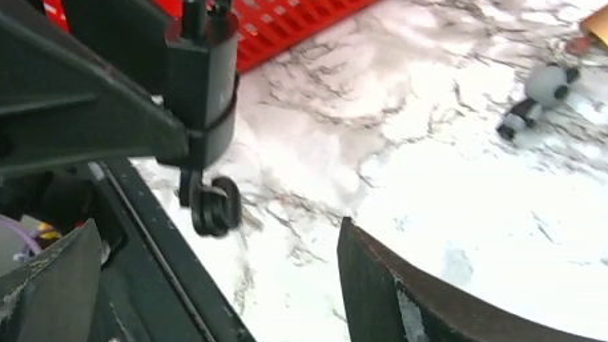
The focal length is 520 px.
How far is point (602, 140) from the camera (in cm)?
31.6
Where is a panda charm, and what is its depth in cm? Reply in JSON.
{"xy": [548, 84], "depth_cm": 32.7}
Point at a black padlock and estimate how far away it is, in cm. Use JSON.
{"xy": [202, 81], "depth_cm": 17.7}
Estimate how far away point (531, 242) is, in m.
0.32
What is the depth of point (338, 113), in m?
0.45
